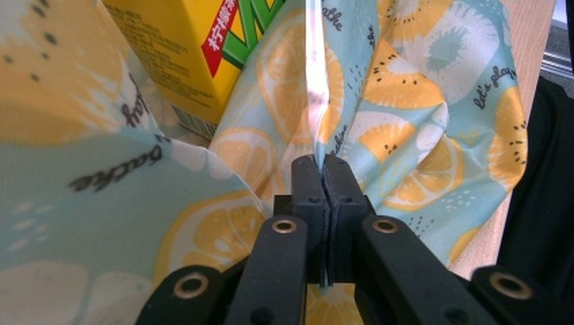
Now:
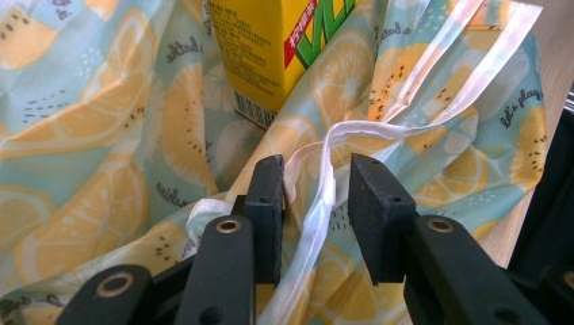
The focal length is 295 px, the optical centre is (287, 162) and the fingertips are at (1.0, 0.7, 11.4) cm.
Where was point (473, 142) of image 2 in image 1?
[445, 131]
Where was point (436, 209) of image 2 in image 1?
[412, 213]
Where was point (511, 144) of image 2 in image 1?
[487, 127]
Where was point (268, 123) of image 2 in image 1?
[212, 136]
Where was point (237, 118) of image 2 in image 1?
[183, 132]
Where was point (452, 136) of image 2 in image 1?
[424, 129]
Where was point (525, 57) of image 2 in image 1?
[494, 29]
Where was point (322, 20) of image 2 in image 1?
[253, 10]
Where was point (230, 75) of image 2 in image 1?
[160, 87]
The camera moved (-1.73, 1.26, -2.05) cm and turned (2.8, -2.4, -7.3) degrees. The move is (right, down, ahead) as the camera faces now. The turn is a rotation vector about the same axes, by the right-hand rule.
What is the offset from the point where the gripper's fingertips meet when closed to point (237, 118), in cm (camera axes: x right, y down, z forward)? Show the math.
Match in image 1: (183, 132)
Lens distortion: small
Without the rotation = (183, 132) rotated by (-2.8, 2.4, 7.3) degrees = (201, 135)
Shift in x = 201 - 237 = -36 px
Pixels from centre = 201 - 287 = -86 px
Depth = (focal length * move right - pixels from centre * move ahead) / shift = (295 * (-1.73) - (-86) * (-2.05)) / (-36) = (-510.35 - 176.3) / (-36) = -686.65 / (-36) = 19.1 cm
Right of the camera = (x - centre x) * depth / focal length = (237 - 287) * 19.1 / 295 = -3.2 cm
Down from the camera = (y - centre y) * depth / focal length = (118 - 162) * 19.1 / 295 = -2.8 cm
Offset = (right, down, depth) - fingertips = (-3.2, -2.8, 19.1) - (1.0, 0.7, 11.4) = (-4.2, -3.5, 7.7) cm
Between the fingers? no
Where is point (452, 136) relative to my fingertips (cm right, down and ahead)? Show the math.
Match in image 1: (424, 129)
Lens distortion: small
Without the rotation = (424, 129) rotated by (-2.8, 2.4, 7.3) degrees = (441, 162)
Shift in y = 162 - 136 = 26 px
Pixels from centre = 162 - 162 = 0 px
Depth = (focal length * move down - pixels from centre * move ahead) / shift = (295 * 1.26 - 0 * (-2.05)) / 26 = (371.7 - 0) / 26 = 371.7 / 26 = 14.3 cm
Right of the camera = (x - centre x) * depth / focal length = (452 - 287) * 14.3 / 295 = 8.0 cm
Down from the camera = (y - centre y) * depth / focal length = (136 - 162) * 14.3 / 295 = -1.3 cm
Offset = (right, down, depth) - fingertips = (8.0, -1.3, 14.3) - (1.0, 0.7, 11.4) = (7.0, -2.0, 2.9) cm
Between the fingers? no
